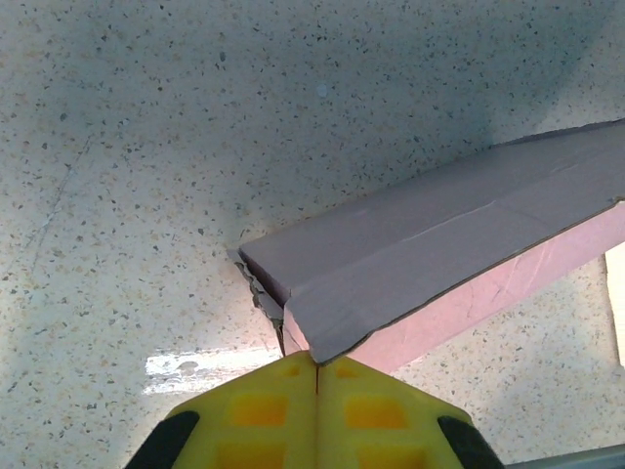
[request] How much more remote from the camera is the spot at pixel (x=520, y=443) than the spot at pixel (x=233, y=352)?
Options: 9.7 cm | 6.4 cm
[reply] 6.4 cm
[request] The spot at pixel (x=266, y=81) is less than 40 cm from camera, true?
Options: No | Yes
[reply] Yes
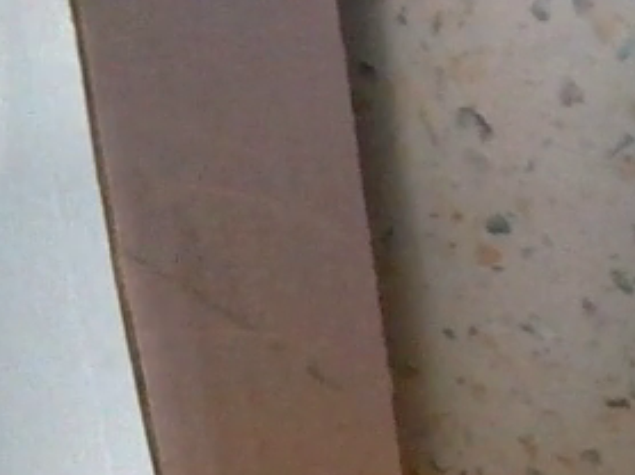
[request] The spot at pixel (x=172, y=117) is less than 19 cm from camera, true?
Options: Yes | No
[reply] Yes
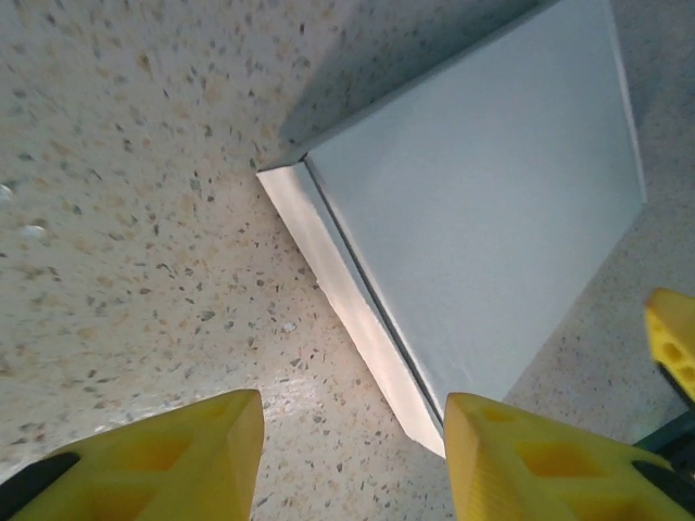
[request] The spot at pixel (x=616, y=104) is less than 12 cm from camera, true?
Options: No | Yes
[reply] No
